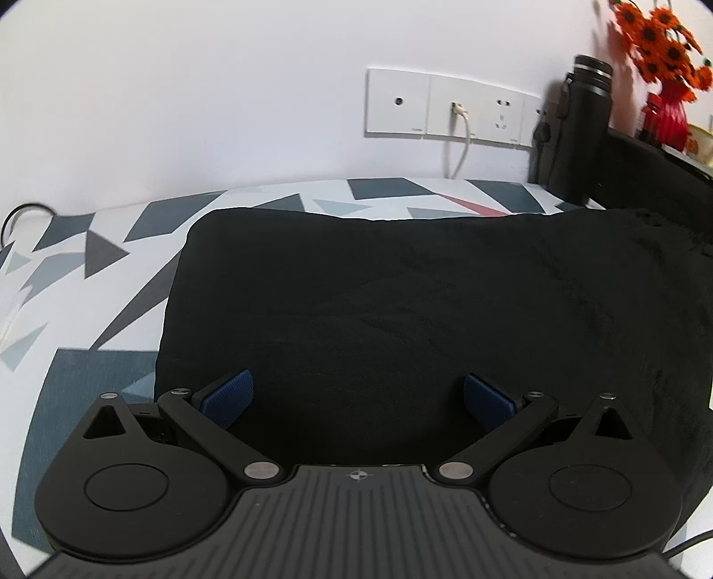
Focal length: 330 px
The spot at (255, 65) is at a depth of 12.7 inches.
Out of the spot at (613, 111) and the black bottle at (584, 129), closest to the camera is the black bottle at (584, 129).
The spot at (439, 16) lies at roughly 12.7 inches from the camera.
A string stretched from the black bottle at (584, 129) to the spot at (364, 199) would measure 14.6 inches.
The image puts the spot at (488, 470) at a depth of 2.3 inches.
